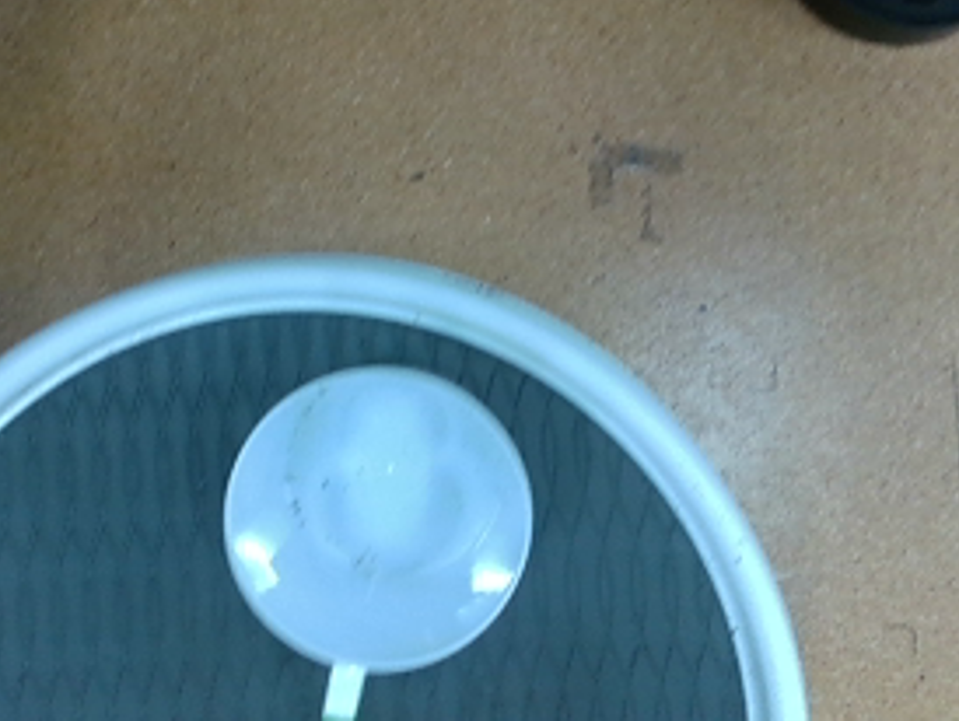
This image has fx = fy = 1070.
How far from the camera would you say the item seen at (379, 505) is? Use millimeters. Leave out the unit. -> 323
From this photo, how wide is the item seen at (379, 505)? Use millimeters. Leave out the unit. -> 72
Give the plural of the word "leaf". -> The plural of "leaf" is "leaves".
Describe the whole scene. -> A large round object with a pale rim and a dark, patterned inside sits on a tan, speckled surface. A shiny whitish round piece with a narrow pale strip at its lower edge lies within the rim. Part of something black shows in the top right corner.
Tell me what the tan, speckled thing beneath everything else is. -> It looks like a tabletop or similar flat surface with a few dark marks on it.
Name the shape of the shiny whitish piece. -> Round, like a disc
